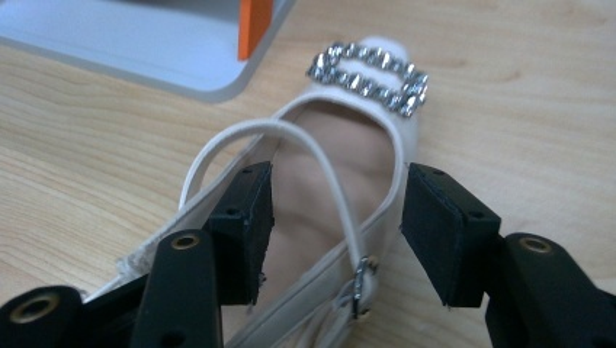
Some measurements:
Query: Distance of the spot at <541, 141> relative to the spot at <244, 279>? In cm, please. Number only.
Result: 18.4
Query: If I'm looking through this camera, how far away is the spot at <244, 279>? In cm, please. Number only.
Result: 7.5
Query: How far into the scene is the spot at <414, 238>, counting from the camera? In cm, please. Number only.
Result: 9.4
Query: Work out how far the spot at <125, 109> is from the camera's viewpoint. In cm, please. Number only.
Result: 21.3
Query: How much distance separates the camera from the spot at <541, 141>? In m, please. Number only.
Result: 0.177
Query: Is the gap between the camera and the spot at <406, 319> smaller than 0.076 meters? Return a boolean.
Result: False
